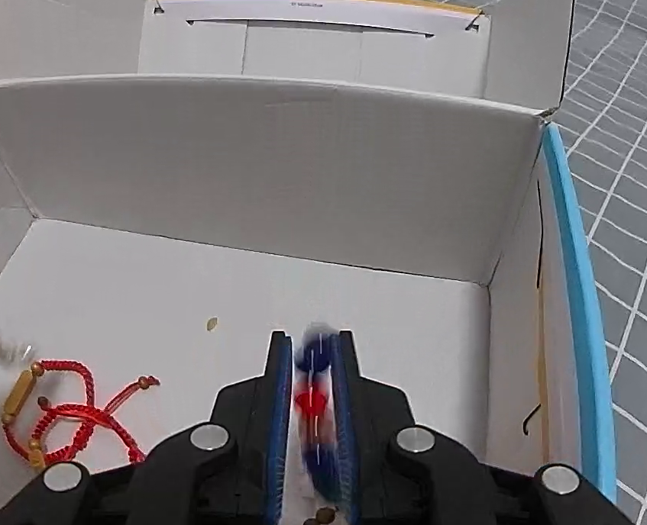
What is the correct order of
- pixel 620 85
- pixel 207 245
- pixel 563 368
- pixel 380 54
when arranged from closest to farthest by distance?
pixel 563 368
pixel 207 245
pixel 380 54
pixel 620 85

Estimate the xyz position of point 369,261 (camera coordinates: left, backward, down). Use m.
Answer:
(-0.027, -0.274, -0.001)

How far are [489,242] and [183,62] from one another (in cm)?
34.5

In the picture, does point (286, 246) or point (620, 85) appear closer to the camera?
point (286, 246)

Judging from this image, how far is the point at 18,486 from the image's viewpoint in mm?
192

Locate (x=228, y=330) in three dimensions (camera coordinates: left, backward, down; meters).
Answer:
(0.052, -0.255, 0.038)

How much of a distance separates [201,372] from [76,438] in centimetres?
7.9

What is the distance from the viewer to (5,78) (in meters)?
0.233

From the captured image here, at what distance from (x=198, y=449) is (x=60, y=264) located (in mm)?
266

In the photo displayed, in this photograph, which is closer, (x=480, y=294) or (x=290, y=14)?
(x=480, y=294)

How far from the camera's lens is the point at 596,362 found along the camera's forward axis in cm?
11.2

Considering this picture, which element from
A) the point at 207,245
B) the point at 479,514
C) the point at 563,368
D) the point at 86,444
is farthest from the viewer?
the point at 207,245

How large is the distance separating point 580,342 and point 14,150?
0.326m

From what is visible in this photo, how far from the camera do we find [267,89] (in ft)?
0.649

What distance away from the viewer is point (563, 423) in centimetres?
12.0

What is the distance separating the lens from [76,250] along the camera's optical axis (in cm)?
29.3

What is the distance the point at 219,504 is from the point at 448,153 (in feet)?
0.587

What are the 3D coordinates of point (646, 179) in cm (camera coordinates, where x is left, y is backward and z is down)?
(-29.3, -34.7, -7.0)

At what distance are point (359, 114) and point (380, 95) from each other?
0.014 m

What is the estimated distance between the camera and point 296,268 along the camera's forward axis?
281mm

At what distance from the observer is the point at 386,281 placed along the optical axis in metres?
0.274

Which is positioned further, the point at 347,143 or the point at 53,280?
the point at 53,280

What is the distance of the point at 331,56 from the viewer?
0.401 meters
